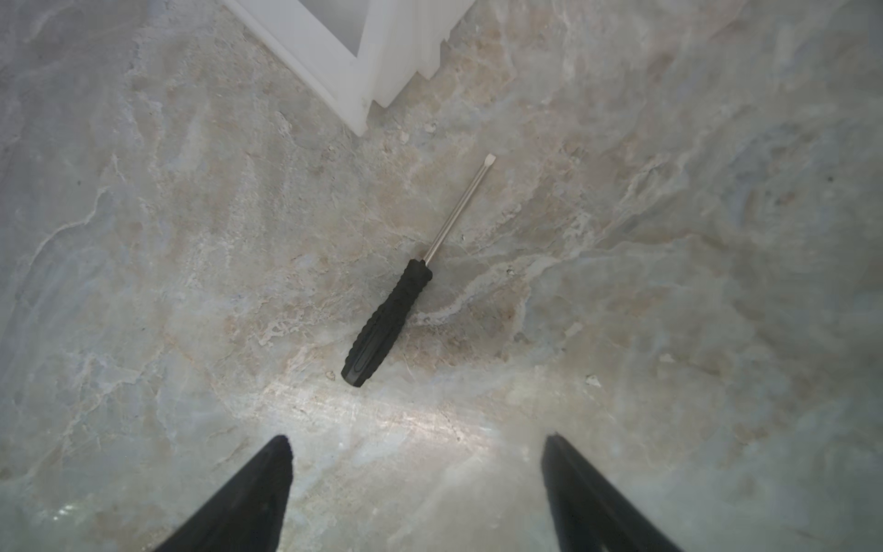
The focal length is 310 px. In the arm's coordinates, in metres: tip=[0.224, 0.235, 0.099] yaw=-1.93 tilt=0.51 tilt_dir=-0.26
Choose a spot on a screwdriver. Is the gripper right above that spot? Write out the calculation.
Screwdriver: at (391, 315)
Spot straight below the gripper: (440, 375)
Offset right in the picture: about -0.028 m
Offset up in the picture: about 0.034 m
Picture right, in the arm's axes = (cos(yaw), sin(yaw)) = (cos(-1.93), sin(-1.93)) = (-0.352, -0.936)
Picture up, in the arm's axes = (-sin(yaw), cos(yaw)) = (0.936, -0.352)
Move = offset right * picture right + offset up * picture up = -0.028 * (-0.352, -0.936) + 0.034 * (0.936, -0.352) = (0.042, 0.014) m
New position = tip + move = (0.224, 0.235) + (0.042, 0.014) = (0.266, 0.249) m
Length of the move = sqrt(0.042^2 + 0.014^2) = 0.044 m
Lined up (within 0.02 m)? 0.044 >= 0.02, so no
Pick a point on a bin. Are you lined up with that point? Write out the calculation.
Bin: at (334, 62)
Spot straight below the gripper: (440, 375)
Offset right in the picture: about -0.049 m
Offset up in the picture: about 0.144 m
Picture right, in the arm's axes = (cos(yaw), sin(yaw)) = (cos(-1.93), sin(-1.93)) = (-0.352, -0.936)
Picture up, in the arm's axes = (-sin(yaw), cos(yaw)) = (0.936, -0.352)
Move = offset right * picture right + offset up * picture up = -0.049 * (-0.352, -0.936) + 0.144 * (0.936, -0.352) = (0.152, -0.005) m
New position = tip + move = (0.224, 0.235) + (0.152, -0.005) = (0.376, 0.230) m
Length of the move = sqrt(0.152^2 + (-0.005)^2) = 0.152 m
Lined up (within 0.02 m)? 0.152 >= 0.02, so no
